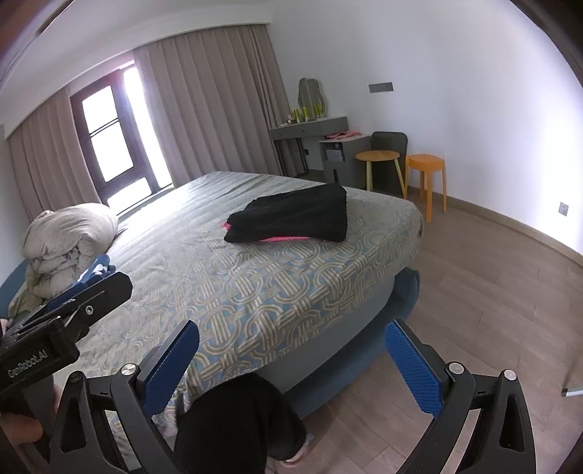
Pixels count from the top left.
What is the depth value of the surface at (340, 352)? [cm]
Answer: 57.7
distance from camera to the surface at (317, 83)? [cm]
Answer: 210.8
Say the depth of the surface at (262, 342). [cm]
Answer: 30.0
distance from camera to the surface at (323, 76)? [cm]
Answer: 197.1
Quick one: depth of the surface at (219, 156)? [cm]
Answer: 244.6
